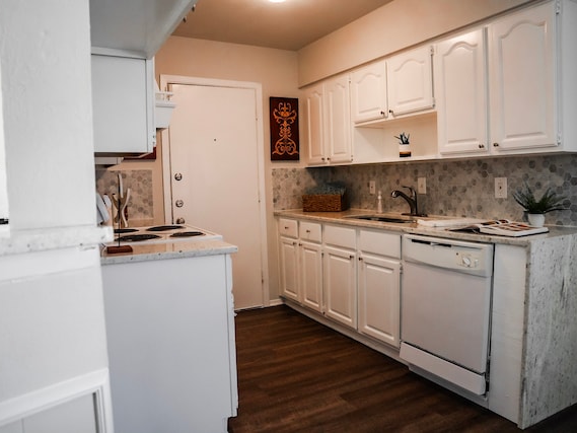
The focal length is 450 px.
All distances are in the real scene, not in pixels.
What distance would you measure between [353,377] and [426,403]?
0.50 metres

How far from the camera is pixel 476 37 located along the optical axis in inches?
103

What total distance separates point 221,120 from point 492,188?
2422 millimetres

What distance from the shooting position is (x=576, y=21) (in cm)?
228

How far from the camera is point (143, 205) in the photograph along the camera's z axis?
12.8 feet

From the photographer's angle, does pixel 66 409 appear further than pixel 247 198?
No

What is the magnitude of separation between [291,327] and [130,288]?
80.6 inches

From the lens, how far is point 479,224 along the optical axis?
2621 mm

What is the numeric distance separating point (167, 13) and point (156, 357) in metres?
1.46

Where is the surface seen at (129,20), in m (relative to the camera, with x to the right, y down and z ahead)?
(-0.57, -0.71, 1.65)

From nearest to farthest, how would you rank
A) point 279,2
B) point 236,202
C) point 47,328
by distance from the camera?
point 47,328 < point 279,2 < point 236,202

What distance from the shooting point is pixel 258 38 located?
161 inches

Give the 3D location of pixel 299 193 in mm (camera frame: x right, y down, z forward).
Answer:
(113, -235, 4549)

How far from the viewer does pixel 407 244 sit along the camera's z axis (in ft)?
9.06

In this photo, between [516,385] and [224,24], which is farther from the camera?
[224,24]

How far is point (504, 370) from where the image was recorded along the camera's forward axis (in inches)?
88.6

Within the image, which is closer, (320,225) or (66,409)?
(66,409)

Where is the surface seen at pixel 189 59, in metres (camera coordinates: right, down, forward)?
(-0.88, -1.39, 4.04)

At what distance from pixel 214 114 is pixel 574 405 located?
135 inches

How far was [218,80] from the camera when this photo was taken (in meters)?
4.16

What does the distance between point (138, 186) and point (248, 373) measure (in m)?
1.89

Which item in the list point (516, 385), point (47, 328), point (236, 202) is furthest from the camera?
point (236, 202)

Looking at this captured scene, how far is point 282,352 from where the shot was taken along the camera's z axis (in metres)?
3.27
